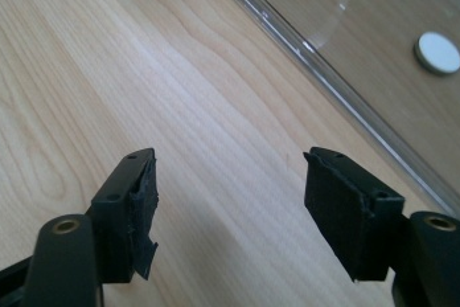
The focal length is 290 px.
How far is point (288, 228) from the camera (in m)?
0.147
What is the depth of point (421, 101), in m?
0.199
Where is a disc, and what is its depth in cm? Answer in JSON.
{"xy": [438, 53], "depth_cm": 21.5}
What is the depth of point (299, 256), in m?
0.143
